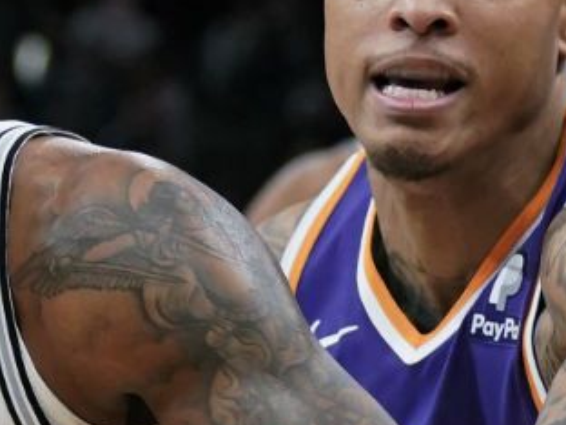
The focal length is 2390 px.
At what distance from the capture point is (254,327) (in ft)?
9.28

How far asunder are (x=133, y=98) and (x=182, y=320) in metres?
9.21

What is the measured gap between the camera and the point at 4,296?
9.72 ft

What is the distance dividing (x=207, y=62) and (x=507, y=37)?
371 inches

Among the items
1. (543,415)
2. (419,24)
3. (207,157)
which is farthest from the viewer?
(207,157)

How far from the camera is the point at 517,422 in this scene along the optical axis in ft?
10.4

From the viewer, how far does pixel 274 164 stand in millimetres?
11822

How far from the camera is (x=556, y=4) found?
3306 millimetres

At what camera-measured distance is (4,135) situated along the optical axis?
310 cm

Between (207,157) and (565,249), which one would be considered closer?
(565,249)

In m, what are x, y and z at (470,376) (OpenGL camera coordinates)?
(0.25, -0.22, -3.24)

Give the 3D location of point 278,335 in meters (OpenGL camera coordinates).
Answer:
(-0.01, -0.15, -2.84)

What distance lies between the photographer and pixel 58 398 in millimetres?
2932

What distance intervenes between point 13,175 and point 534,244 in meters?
0.71

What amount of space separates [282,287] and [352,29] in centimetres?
49

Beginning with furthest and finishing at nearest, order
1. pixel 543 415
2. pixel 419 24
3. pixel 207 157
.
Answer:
pixel 207 157
pixel 419 24
pixel 543 415

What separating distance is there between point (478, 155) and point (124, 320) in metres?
0.64

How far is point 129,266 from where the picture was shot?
2.86 m

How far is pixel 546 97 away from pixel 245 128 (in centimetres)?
884

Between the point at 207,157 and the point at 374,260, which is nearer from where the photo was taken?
the point at 374,260

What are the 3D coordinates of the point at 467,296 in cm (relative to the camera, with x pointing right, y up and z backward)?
(25, -12, -329)

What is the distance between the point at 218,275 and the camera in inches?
112
